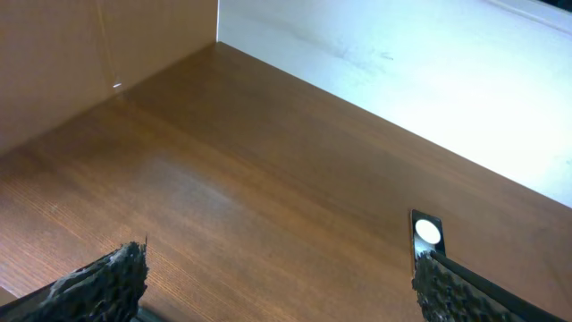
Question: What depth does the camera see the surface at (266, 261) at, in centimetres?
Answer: That's 48.7 centimetres.

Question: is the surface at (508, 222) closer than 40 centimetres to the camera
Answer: No

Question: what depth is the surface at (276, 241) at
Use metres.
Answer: The surface at (276, 241) sits about 0.518 metres away.

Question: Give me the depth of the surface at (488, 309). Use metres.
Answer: It's roughly 0.067 metres from the lens.

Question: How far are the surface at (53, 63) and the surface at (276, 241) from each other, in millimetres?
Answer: 506 millimetres

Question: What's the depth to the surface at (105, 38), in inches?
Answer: Roughly 22.8 inches from the viewpoint.

